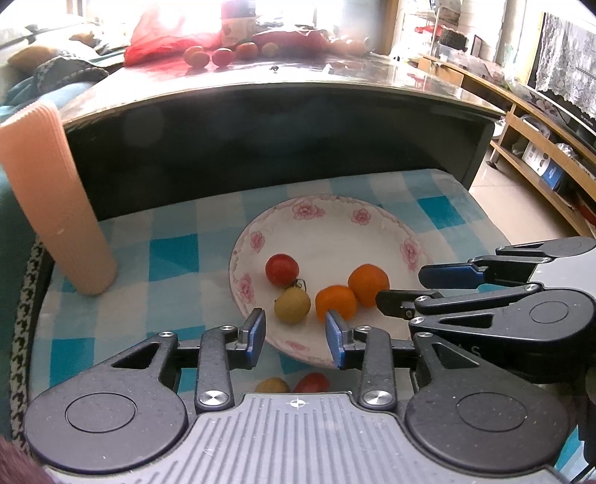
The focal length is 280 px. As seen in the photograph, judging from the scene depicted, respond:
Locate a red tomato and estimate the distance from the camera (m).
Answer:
(282, 269), 0.231 m

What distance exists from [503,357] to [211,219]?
0.294m

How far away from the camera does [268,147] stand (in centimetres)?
29.1

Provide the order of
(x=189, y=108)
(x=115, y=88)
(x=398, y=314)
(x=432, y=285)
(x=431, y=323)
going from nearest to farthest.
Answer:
(x=431, y=323)
(x=398, y=314)
(x=432, y=285)
(x=189, y=108)
(x=115, y=88)

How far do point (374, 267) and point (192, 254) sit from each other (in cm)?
17.7

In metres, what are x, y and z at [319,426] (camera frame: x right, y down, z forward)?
(0.005, 0.038, 0.052)

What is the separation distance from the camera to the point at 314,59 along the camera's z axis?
37.2 centimetres

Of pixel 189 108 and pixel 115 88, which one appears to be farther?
pixel 115 88

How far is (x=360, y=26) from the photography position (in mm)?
1937

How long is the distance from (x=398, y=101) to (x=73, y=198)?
0.340m

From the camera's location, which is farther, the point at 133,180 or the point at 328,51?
the point at 328,51

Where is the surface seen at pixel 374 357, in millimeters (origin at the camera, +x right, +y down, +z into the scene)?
(25, 34, 83)

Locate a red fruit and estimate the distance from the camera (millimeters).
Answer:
(315, 383), 177 millimeters

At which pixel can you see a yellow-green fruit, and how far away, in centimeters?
(292,304), 21.0 centimeters

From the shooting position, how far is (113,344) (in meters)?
0.196

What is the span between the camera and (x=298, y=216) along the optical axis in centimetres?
28.4

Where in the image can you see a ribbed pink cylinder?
[52, 201]

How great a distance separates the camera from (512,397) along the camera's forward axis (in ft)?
0.160

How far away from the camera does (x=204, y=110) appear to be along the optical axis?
23.2cm

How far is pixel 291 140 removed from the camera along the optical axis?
29.2 centimetres

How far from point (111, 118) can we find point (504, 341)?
324mm
